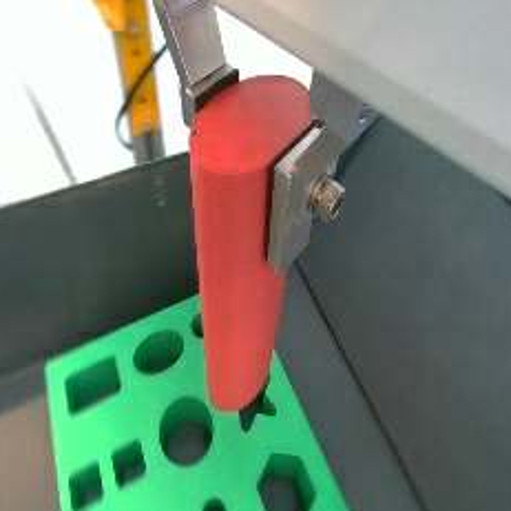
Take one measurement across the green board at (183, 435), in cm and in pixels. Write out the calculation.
Physical size ~ 23.9 cm
Opposite edges: (56, 450), (307, 422)
Apparent size = sqrt((307 - 56)**2 + (450 - 422)**2) = 253 px
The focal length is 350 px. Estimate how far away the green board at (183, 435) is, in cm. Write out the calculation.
Distance = focal length * physical size / apparent size = 350 * 23.9 / 253 = 33.1 cm
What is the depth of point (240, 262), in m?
0.147
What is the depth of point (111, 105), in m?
0.508
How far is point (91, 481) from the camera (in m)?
0.329
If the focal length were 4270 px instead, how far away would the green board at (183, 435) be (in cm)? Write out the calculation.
Distance = focal length * physical size / apparent size = 4270 * 23.9 / 253 = 403.4 cm
